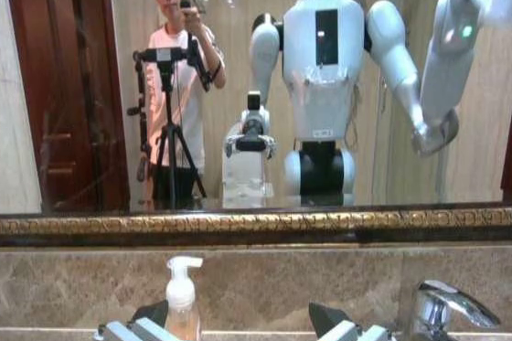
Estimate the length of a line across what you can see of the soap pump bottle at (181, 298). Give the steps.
Physical size ≈ 3.8 cm
Endpoints: (166, 298), (194, 299)
Size in the image = √((194 − 166)² + (299 − 298)²) = 28 px
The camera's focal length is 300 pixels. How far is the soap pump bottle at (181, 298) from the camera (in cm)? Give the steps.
Distance from the camera = focal length × physical size ÷ size in the image = 300 × 3.8 ÷ 28 = 40.7 cm
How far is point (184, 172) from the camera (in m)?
1.562
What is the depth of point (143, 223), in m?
0.487
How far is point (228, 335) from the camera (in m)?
0.511
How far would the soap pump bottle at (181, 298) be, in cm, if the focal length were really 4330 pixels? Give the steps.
Distance from the camera = focal length × physical size ÷ size in the image = 4330 × 3.8 ÷ 28 = 587.6 cm
